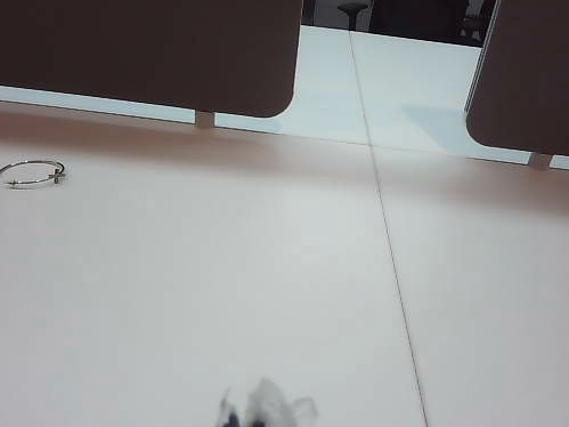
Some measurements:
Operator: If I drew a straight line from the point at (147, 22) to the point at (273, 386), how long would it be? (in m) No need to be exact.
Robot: Straight line: 0.42 m.
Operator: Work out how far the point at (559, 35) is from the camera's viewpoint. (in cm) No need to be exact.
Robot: About 53 cm from the camera.
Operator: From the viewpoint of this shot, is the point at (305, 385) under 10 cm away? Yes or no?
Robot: no
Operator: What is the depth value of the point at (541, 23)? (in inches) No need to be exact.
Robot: Looks like 21 in.
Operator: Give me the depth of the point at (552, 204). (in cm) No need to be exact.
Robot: I'd estimate 53 cm.
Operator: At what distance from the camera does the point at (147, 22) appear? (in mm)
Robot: 551 mm from the camera.
